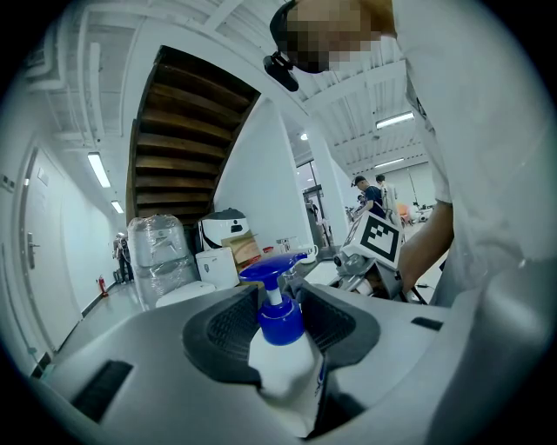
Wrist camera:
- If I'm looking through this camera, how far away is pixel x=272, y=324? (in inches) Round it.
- 3 inches.
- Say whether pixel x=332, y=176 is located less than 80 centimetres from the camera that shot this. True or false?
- False.
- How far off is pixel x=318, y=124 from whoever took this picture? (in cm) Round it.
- 196 centimetres.
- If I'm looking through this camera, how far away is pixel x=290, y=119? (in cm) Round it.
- 216 centimetres.
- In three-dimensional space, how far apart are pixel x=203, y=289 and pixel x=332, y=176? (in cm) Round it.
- 199 centimetres.
